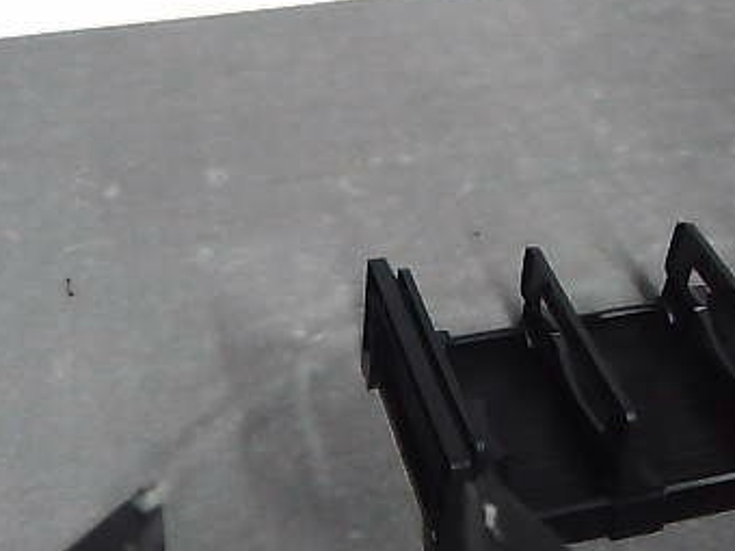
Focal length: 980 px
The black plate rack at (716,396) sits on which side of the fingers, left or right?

right

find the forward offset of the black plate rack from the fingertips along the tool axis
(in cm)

31.5 centimetres

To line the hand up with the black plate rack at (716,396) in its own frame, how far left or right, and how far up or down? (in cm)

18.9 centimetres to the right, then 14.5 centimetres down

